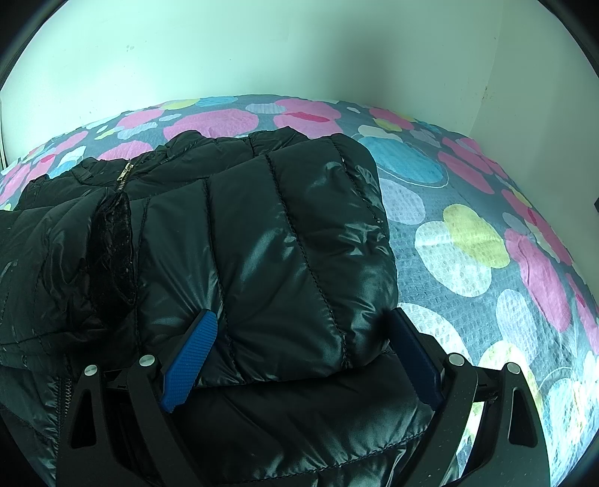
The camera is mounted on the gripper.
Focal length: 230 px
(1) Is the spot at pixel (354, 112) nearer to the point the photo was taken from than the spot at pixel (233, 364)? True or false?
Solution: False
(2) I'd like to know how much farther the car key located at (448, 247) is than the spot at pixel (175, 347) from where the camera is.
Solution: Car key not found
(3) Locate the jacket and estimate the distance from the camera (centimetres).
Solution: (262, 244), 12.2cm
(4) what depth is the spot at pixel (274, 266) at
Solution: 11.7cm
